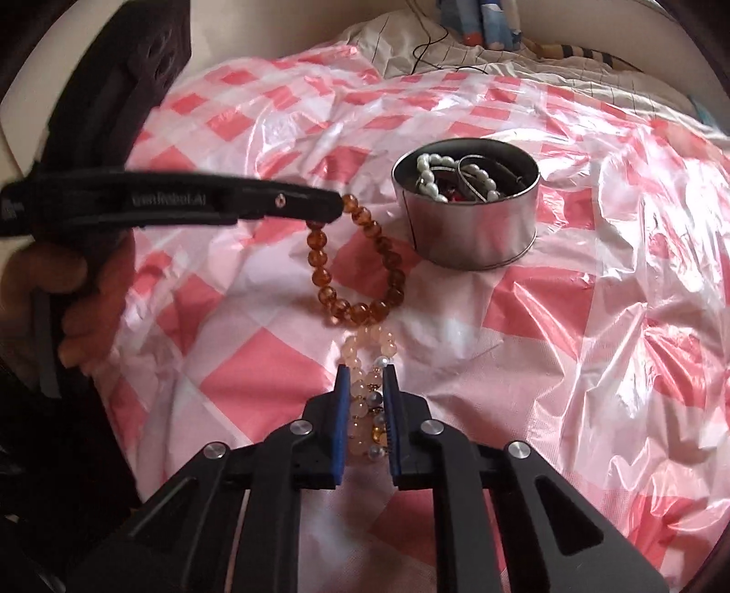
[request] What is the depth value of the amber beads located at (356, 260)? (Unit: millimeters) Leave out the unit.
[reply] 192
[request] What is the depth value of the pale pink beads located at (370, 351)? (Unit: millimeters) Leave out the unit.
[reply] 143
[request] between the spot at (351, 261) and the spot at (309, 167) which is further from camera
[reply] spot at (309, 167)
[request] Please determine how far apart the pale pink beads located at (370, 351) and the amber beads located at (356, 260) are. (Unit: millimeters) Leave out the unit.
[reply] 74
